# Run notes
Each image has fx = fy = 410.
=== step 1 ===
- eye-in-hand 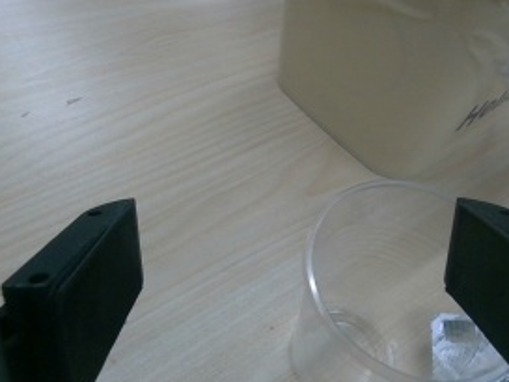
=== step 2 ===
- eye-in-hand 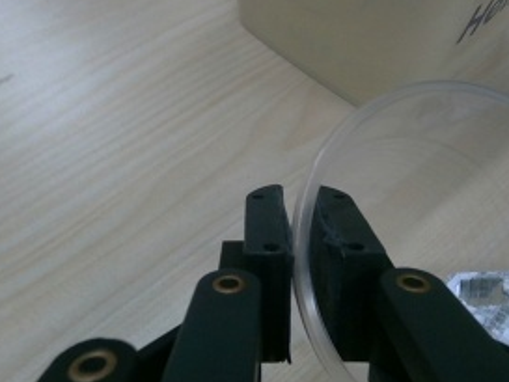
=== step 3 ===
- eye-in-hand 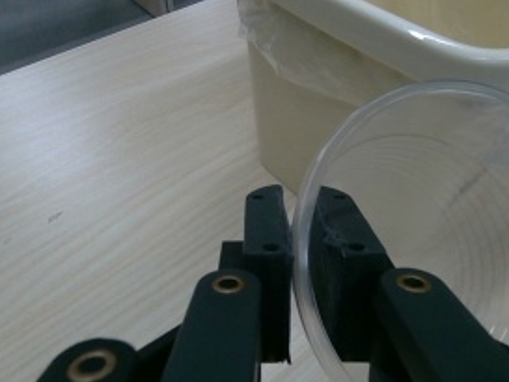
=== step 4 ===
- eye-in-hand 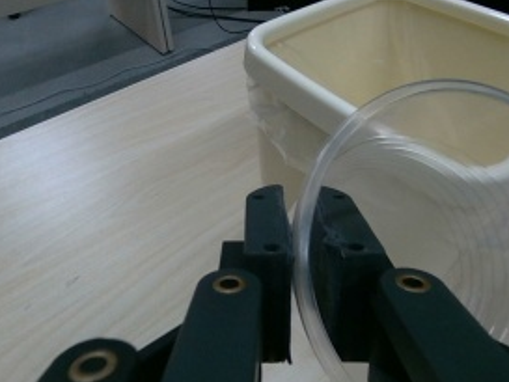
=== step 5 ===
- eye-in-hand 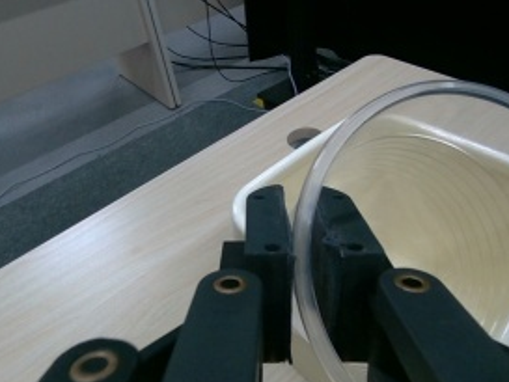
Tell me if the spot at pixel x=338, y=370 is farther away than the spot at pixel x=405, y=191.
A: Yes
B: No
B: No
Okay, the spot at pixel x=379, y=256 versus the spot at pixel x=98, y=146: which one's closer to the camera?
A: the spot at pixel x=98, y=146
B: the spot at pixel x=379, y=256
B: the spot at pixel x=379, y=256
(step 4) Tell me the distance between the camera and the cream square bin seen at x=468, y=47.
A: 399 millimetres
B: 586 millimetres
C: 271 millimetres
C: 271 millimetres
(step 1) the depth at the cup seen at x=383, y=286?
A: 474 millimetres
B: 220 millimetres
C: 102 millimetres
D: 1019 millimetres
B: 220 millimetres
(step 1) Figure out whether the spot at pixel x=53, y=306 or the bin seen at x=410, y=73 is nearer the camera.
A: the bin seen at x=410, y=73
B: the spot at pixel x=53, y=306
B: the spot at pixel x=53, y=306
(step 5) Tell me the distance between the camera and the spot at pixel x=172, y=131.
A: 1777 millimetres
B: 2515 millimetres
A: 1777 millimetres
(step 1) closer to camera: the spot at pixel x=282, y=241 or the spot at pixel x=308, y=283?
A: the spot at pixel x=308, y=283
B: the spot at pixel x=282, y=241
A: the spot at pixel x=308, y=283
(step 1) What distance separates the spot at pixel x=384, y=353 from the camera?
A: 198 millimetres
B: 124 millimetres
A: 198 millimetres
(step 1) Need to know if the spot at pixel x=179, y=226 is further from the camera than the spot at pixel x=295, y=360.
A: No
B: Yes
B: Yes
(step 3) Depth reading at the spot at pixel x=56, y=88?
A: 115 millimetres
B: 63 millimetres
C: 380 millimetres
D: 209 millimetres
C: 380 millimetres
